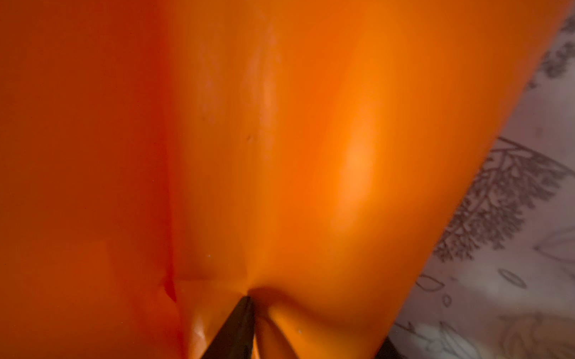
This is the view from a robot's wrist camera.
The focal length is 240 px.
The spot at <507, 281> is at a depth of 6cm.
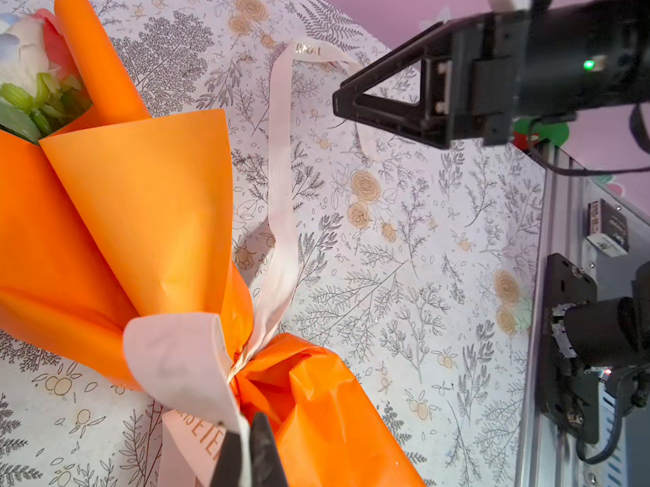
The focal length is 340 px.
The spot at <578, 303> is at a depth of 49cm.
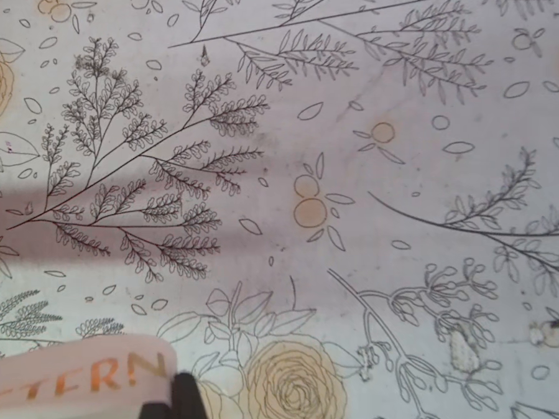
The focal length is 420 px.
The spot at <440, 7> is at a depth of 19cm.
